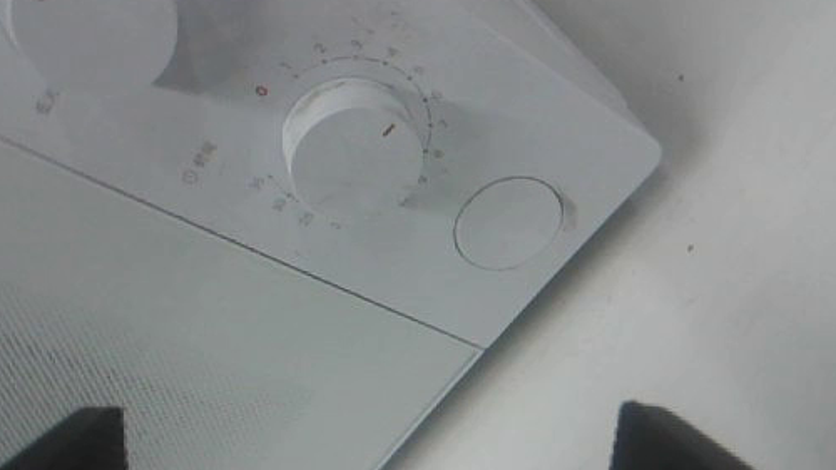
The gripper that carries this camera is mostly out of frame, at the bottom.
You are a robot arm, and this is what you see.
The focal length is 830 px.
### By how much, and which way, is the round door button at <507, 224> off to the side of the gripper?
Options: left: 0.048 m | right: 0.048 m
right: 0.048 m

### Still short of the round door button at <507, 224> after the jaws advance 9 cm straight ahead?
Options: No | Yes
Yes

